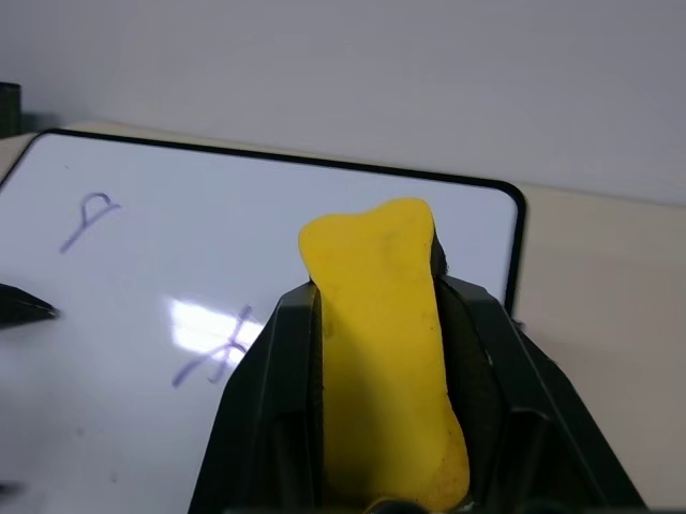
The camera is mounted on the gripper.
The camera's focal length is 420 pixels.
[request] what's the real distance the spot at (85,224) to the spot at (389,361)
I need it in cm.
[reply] 20.3 centimetres
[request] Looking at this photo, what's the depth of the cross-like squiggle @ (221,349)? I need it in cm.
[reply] 18.0 centimetres
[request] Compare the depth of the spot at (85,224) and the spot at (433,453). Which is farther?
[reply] the spot at (85,224)
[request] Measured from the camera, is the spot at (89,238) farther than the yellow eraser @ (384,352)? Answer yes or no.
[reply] yes
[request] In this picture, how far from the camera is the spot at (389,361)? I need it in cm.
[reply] 8.3 centimetres
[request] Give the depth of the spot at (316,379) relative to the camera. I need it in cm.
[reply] 7.0 centimetres
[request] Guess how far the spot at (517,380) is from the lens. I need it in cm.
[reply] 6.4 centimetres
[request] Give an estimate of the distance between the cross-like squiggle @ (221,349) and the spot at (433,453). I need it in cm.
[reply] 12.5 centimetres
